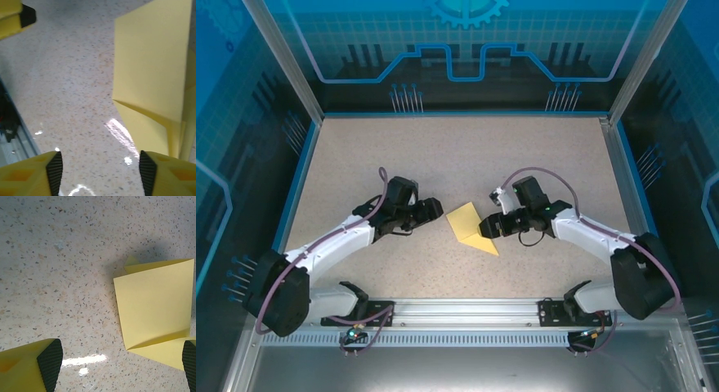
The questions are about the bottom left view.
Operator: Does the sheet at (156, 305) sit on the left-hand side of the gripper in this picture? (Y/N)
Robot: N
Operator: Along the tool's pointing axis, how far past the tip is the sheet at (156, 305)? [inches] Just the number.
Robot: 4.0
